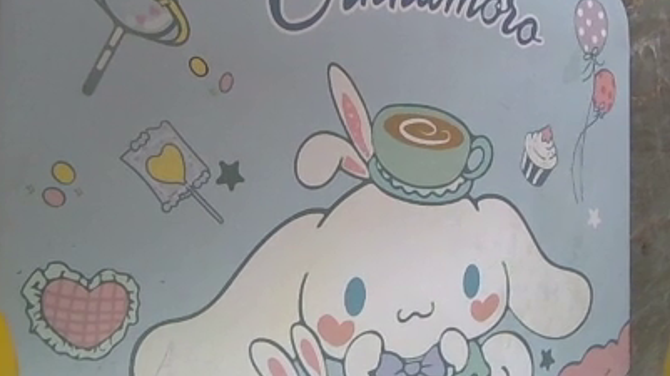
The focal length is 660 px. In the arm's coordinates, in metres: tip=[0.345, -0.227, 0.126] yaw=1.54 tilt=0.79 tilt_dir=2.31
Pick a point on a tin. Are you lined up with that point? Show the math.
Tin: pixel (308, 117)
Going straight down, the gripper lands at: (222, 294)
Offset right in the picture ≈ 0.019 m
Offset up in the picture ≈ 0.035 m
Picture right, in the arm's axes = (cos(yaw), sin(yaw)) = (cos(1.54), sin(1.54)) = (0.031, 1.000)
Picture up, in the arm's axes = (-sin(yaw), cos(yaw)) = (-1.000, 0.031)
Move = offset right × picture right + offset up × picture up = 0.019 × (0.031, 1.000) + 0.035 × (-1.000, 0.031) = (-0.034, 0.020) m
Target = tip + move = (0.345, -0.227) + (-0.034, 0.020) = (0.311, -0.207) m
Length of the move = √((-0.034)² + 0.020²) = 0.039 m
Lined up (within 0.02 m)? 0.039 ≥ 0.02, so no
